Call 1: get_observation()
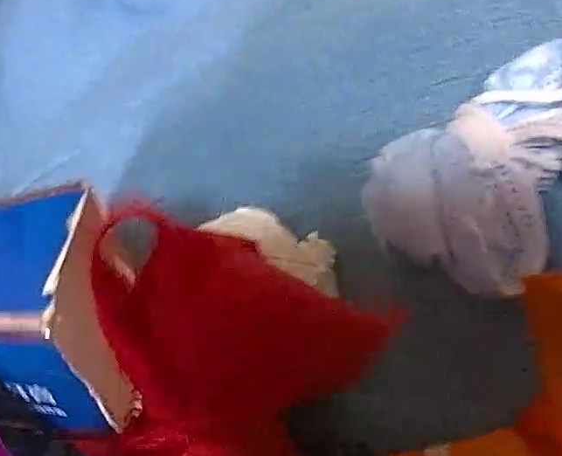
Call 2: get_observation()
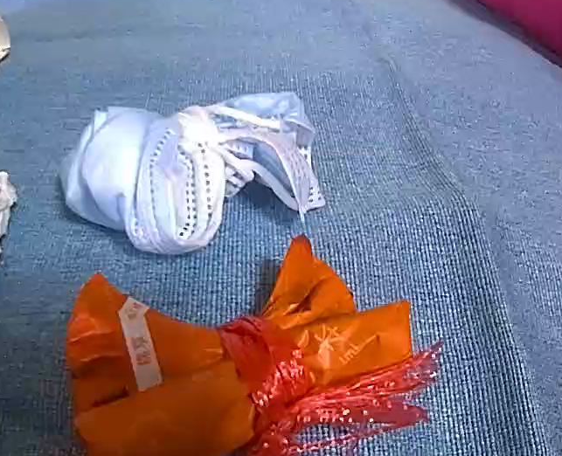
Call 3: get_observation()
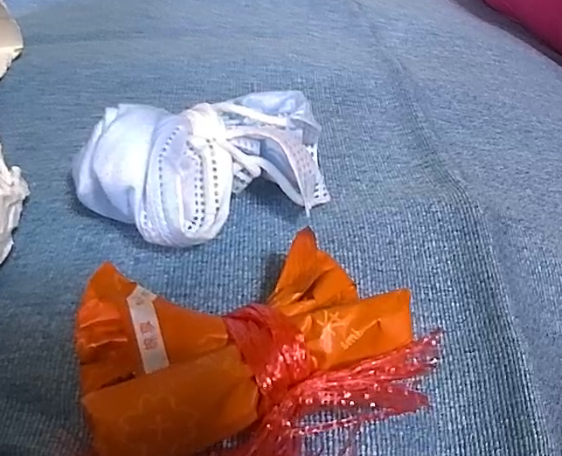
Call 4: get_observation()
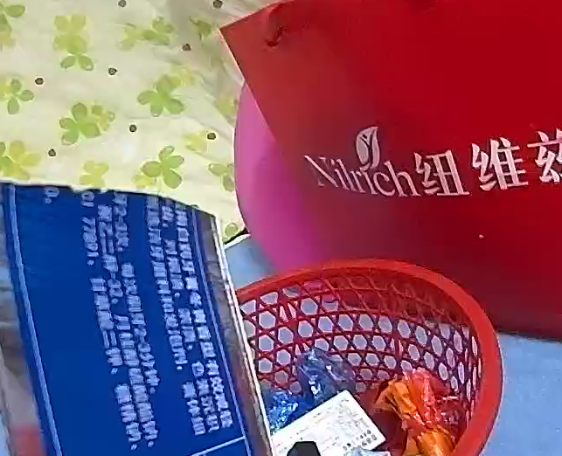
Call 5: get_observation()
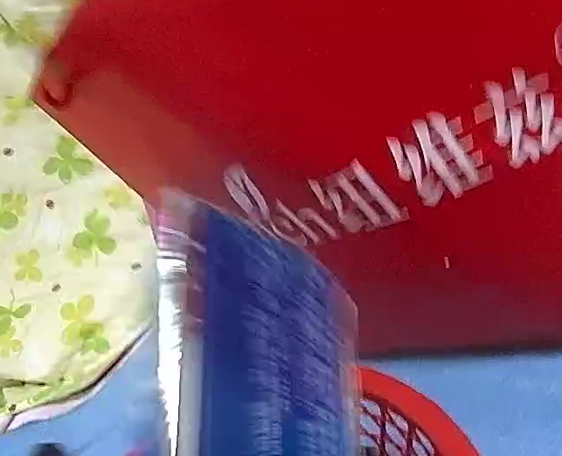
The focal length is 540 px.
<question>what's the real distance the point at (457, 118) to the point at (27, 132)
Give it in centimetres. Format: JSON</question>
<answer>{"answer_cm": 100.1}</answer>
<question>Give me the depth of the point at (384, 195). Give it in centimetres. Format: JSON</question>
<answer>{"answer_cm": 24.8}</answer>
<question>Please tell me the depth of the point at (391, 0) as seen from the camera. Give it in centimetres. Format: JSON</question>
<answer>{"answer_cm": 18.2}</answer>
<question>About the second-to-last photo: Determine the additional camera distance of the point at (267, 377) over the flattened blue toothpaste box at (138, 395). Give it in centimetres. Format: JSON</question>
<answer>{"answer_cm": 33.2}</answer>
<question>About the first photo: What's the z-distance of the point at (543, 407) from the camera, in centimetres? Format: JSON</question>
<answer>{"answer_cm": 9.4}</answer>
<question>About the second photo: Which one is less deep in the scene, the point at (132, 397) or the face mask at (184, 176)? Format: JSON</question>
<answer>{"answer": "point at (132, 397)"}</answer>
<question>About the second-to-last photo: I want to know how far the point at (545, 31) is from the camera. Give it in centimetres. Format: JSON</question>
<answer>{"answer_cm": 28.8}</answer>
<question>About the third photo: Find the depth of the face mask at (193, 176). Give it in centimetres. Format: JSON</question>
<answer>{"answer_cm": 13.9}</answer>
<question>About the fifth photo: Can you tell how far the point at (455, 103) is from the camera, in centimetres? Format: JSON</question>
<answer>{"answer_cm": 20.5}</answer>
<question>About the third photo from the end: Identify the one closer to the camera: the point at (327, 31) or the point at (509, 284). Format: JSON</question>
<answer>{"answer": "point at (509, 284)"}</answer>
